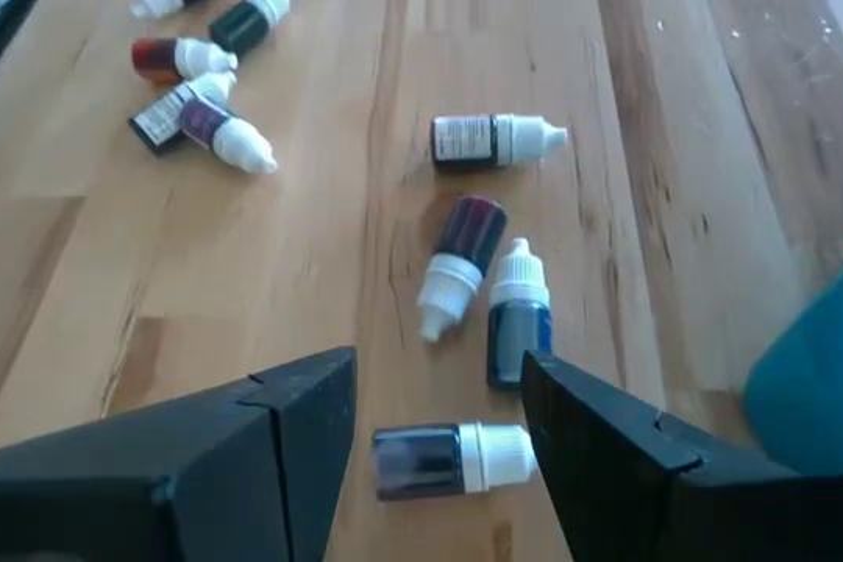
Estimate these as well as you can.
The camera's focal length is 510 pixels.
the small dark bottle at (238, 32) depth along approach from fingertips (centimeters): 16.6
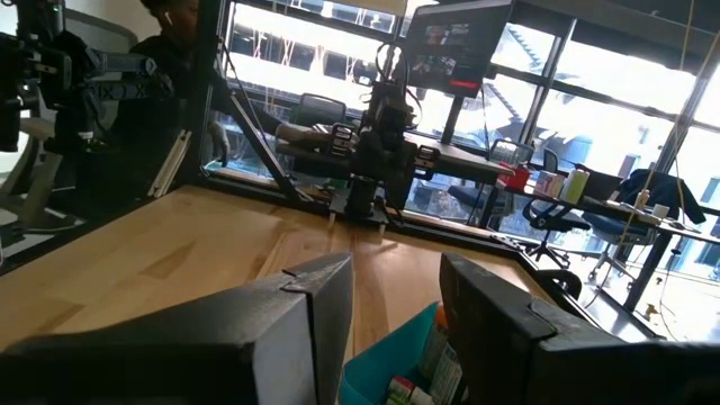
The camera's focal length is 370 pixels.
the bottle at (435, 342) depth along approach from fingertips (centimeters): 19.6
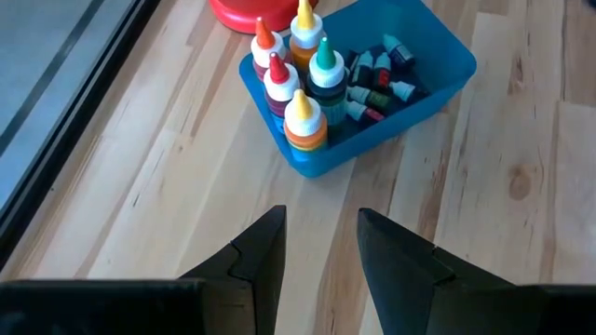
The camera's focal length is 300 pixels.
the orange-yellow bottle at (307, 22) depth along approach from fingertips (centimeters): 17.3
